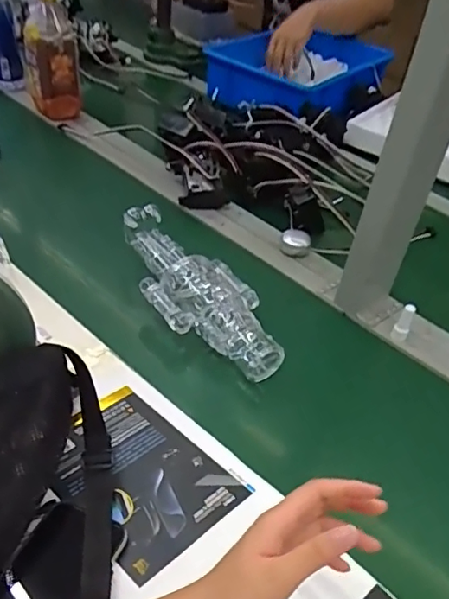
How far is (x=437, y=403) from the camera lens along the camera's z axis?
843 millimetres

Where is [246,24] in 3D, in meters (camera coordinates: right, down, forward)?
(0.052, -0.666, 1.612)

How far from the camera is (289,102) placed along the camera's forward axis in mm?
1210

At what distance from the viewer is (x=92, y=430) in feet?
1.71

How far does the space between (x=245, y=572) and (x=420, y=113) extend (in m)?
0.50

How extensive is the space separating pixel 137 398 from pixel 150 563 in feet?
0.66

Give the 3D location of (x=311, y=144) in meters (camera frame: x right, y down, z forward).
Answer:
(0.157, -0.265, 1.113)

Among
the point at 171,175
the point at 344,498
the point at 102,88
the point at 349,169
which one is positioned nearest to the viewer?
the point at 344,498

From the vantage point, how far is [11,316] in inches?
19.88

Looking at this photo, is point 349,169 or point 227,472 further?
point 349,169

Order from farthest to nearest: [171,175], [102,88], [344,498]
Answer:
[102,88]
[171,175]
[344,498]

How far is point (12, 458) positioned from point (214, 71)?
3.173ft

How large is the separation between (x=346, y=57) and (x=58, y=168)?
0.77 meters

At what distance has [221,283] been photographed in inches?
28.02

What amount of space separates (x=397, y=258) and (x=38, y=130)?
29.78 inches

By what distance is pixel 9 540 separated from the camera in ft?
1.34

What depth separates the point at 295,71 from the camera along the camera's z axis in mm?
1447

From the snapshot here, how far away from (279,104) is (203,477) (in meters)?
0.88

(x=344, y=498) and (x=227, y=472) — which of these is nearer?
(x=344, y=498)

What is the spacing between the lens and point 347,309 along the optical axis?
0.79 meters

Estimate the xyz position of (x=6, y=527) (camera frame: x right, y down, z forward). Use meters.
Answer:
(-0.176, 0.185, 0.415)

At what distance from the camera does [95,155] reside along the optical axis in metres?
1.14

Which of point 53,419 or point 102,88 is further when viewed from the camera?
point 102,88
